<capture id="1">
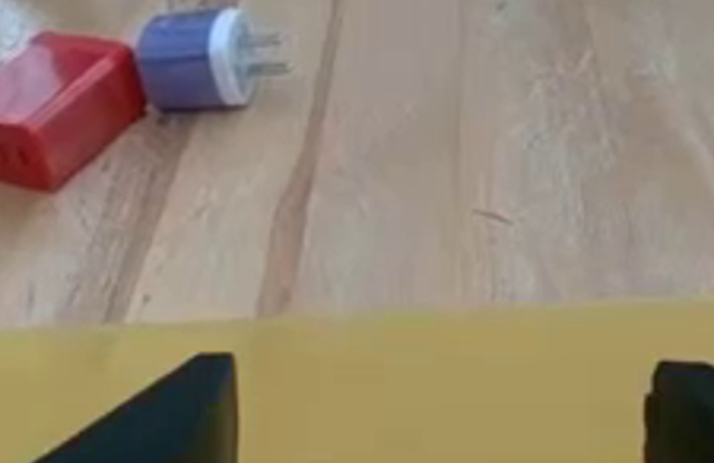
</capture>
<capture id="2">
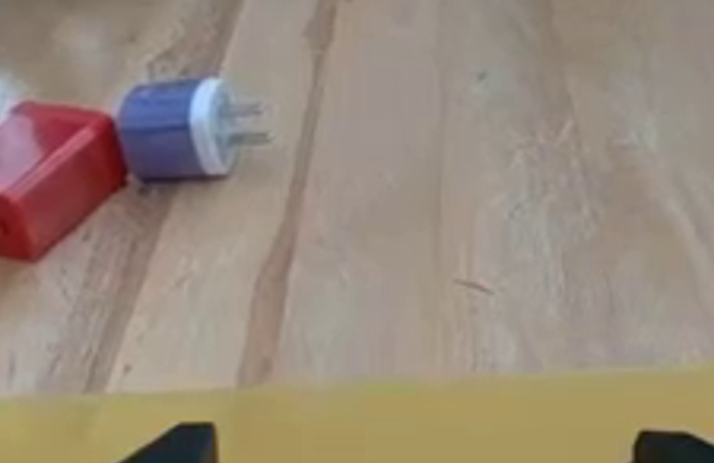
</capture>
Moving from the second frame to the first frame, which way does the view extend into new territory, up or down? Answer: down
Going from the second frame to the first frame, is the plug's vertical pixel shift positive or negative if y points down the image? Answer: negative
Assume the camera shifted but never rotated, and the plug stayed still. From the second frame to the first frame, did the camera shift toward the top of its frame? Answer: no
